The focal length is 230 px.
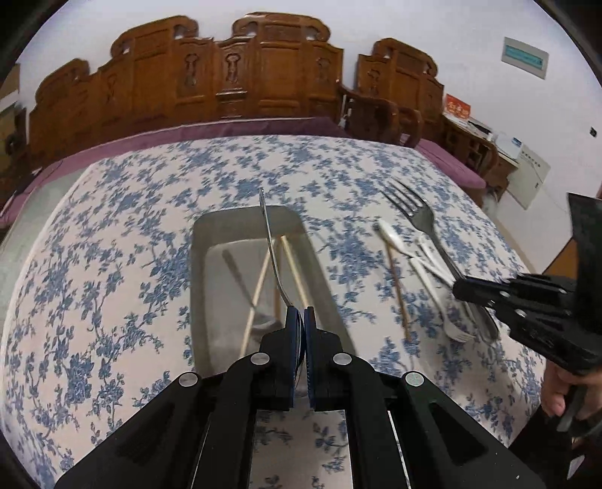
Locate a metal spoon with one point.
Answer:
(241,280)

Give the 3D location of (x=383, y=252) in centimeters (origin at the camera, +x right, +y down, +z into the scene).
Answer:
(12.0, -0.6, 32.1)

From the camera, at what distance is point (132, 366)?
0.555 ft

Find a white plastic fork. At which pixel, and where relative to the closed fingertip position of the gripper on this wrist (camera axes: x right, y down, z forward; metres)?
(452, 327), offset (0.196, 0.058, 0.112)

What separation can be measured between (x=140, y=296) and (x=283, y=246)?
0.632 ft

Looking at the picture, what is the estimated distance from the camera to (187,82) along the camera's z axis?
828mm

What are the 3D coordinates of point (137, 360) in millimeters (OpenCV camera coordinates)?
(-166, 107, 175)

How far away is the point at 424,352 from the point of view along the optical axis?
22.2cm

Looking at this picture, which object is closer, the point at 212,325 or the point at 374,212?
the point at 212,325

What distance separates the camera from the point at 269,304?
24.2 centimetres

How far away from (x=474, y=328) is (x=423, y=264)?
0.126 meters

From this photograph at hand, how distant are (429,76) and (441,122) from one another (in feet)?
1.153

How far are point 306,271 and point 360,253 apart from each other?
0.089 meters

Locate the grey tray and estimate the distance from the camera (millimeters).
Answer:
[199,286], 229 millimeters

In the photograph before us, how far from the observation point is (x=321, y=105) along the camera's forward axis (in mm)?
1080

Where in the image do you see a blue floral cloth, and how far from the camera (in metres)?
(113, 263), 0.244 metres

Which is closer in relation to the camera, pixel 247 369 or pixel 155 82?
pixel 247 369

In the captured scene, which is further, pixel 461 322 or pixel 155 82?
pixel 155 82

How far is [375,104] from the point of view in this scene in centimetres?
74.8

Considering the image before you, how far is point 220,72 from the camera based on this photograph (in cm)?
85.2

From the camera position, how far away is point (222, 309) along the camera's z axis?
230mm
